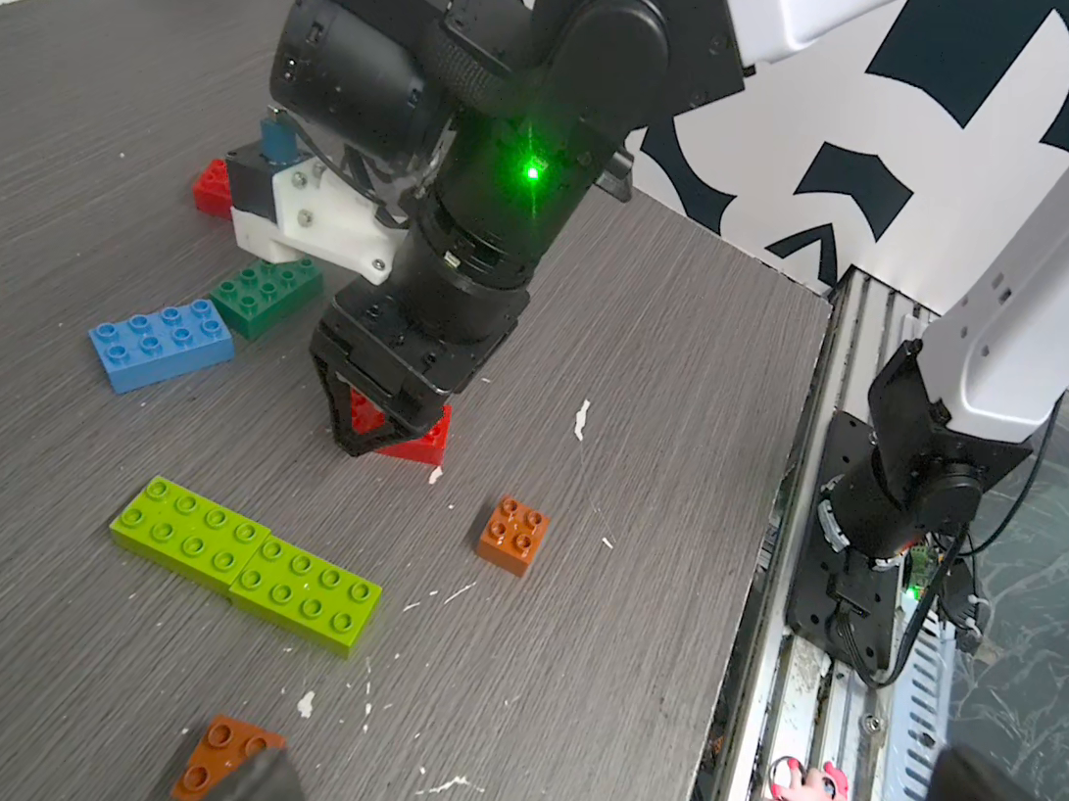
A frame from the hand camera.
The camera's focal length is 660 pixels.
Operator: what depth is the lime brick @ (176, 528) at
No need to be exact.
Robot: 32 centimetres
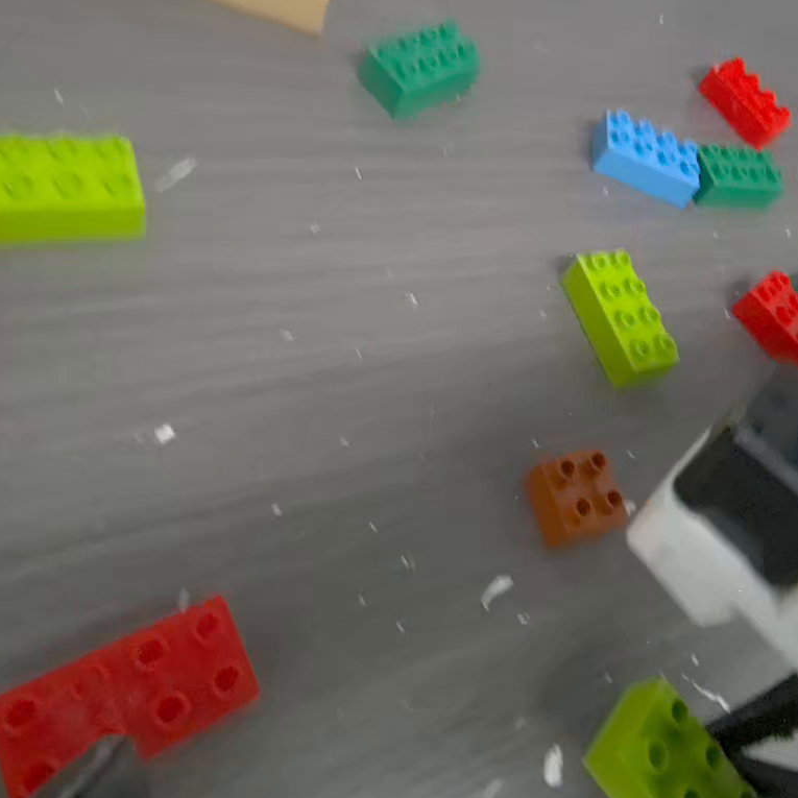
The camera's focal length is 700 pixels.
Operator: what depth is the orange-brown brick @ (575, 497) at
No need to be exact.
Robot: 28 centimetres
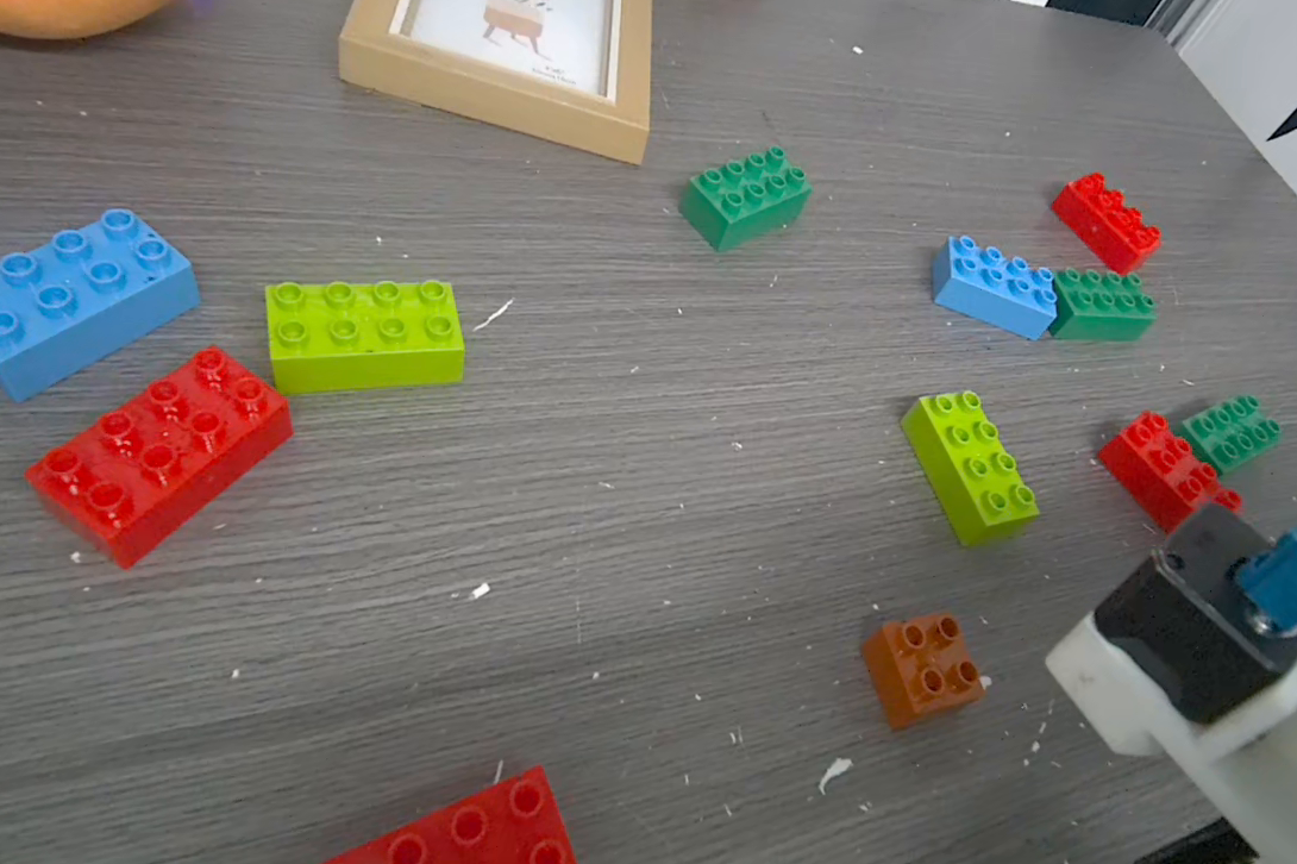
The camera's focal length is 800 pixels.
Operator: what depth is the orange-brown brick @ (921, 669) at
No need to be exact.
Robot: 28 centimetres
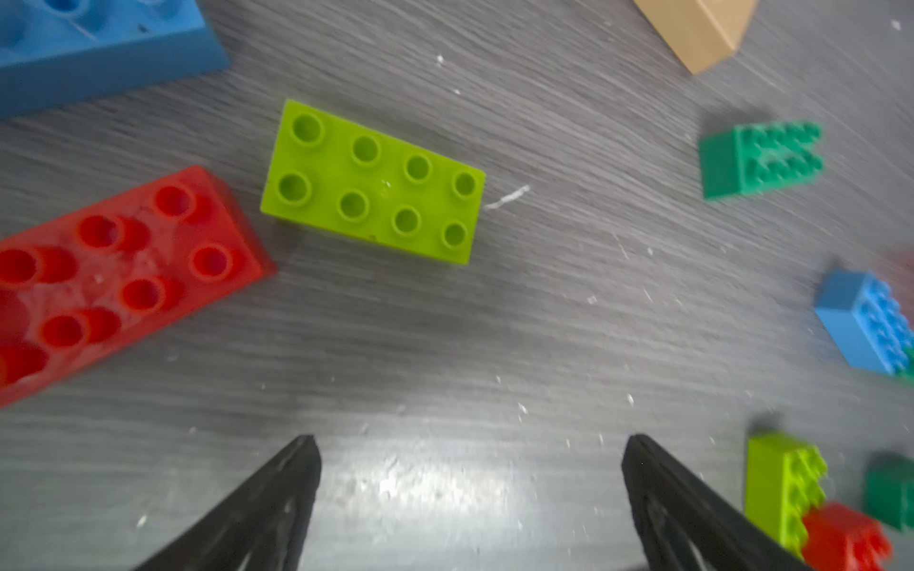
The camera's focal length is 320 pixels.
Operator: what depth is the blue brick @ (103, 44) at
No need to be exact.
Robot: 8 centimetres
